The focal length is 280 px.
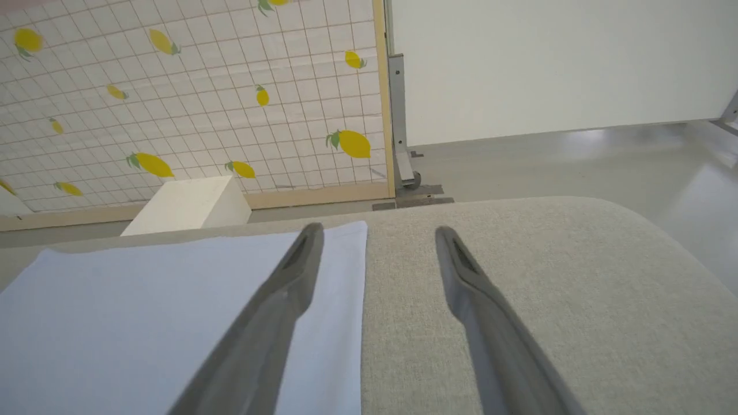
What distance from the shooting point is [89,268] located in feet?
1.000

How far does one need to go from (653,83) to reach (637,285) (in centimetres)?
102.5

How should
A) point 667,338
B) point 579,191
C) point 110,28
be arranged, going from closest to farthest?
point 667,338 < point 110,28 < point 579,191

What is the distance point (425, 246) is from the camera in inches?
11.19

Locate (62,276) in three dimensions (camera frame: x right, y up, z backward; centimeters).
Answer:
(-34.2, -8.0, -29.8)

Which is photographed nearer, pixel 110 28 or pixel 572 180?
pixel 110 28

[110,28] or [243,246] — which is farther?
[110,28]

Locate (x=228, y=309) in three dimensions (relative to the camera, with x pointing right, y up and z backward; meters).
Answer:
(-0.123, -0.090, -0.244)

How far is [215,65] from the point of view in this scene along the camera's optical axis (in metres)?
0.651

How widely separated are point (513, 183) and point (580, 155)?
309 mm

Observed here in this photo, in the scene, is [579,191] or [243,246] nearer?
[243,246]

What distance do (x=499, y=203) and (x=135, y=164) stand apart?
987 millimetres

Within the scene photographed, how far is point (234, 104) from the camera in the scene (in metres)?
0.713

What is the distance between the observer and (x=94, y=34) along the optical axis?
596 millimetres

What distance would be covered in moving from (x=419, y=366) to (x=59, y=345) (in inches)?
12.01

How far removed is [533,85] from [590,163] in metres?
0.349

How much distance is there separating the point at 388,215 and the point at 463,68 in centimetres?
69.8

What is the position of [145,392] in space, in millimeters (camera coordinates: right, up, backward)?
(-160, -134, -194)

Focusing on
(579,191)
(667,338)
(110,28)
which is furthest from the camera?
(579,191)

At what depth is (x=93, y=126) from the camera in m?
0.739

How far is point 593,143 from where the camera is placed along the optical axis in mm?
1030

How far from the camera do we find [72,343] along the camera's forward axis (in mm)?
229

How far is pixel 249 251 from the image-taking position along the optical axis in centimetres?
30.4
